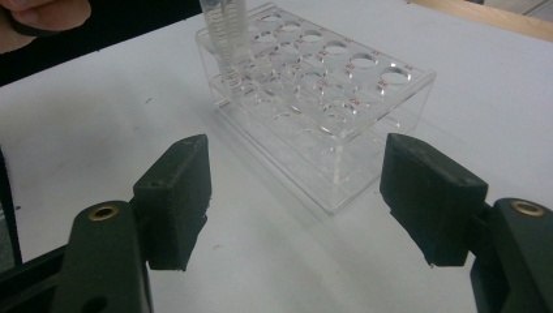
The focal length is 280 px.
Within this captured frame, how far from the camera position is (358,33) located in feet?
1.121

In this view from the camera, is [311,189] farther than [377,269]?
Yes

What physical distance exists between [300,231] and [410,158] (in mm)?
110

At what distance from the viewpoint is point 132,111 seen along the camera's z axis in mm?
276

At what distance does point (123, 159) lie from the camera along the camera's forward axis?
234mm

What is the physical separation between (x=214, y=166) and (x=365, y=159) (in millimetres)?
116

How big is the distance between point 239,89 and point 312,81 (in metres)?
0.062

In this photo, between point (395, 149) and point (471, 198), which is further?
point (395, 149)

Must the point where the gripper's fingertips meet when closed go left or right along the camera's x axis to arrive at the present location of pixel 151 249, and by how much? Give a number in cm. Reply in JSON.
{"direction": "left", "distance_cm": 4.2}

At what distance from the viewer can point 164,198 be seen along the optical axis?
7.1 cm

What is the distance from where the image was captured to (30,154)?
9.71 inches

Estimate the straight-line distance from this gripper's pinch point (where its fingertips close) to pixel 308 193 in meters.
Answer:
0.090

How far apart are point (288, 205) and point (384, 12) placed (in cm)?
31.6

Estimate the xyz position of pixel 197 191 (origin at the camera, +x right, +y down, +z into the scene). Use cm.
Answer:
(-2.5, 1.1, 9.0)

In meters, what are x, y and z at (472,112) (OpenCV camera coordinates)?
(0.168, -0.038, 0.239)

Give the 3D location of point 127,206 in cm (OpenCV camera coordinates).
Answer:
(-3.7, 1.2, 7.1)

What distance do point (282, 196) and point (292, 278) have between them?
0.056m

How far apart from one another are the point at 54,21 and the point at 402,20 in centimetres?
35.8

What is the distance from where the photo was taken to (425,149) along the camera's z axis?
8.7 cm

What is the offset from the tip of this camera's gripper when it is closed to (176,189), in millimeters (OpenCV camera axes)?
(-35, 0, -38)

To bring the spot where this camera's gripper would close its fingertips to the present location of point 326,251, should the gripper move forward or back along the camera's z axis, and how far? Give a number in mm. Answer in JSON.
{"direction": "forward", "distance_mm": 60}

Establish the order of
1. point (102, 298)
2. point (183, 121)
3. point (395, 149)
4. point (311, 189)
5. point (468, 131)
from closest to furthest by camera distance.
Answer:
point (102, 298)
point (395, 149)
point (311, 189)
point (468, 131)
point (183, 121)

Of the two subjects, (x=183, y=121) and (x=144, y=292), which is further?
(x=183, y=121)

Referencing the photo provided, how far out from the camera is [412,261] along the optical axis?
16.4 centimetres

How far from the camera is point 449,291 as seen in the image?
0.498ft

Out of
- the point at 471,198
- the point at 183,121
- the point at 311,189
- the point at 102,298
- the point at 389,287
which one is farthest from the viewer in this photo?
the point at 183,121

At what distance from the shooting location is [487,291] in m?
0.064
